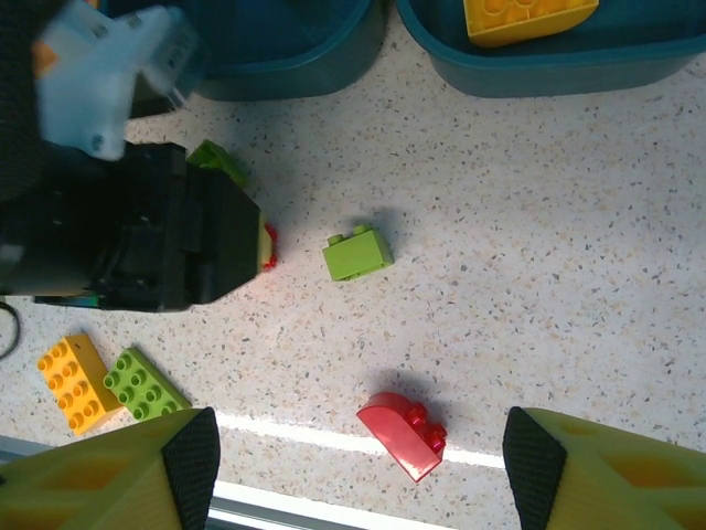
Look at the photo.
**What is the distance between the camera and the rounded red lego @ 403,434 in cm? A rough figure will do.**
Approximately 23 centimeters.

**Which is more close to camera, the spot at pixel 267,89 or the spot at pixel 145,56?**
It's the spot at pixel 145,56.

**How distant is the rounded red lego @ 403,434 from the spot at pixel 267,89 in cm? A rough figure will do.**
That's roughly 21 centimeters.

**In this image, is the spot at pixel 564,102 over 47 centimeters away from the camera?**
no

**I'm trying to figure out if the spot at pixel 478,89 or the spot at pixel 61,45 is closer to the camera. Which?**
That's the spot at pixel 61,45.

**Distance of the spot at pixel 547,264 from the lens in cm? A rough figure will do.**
Somewhere near 24 centimeters.

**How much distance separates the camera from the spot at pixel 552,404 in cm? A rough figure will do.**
That's 24 centimeters.

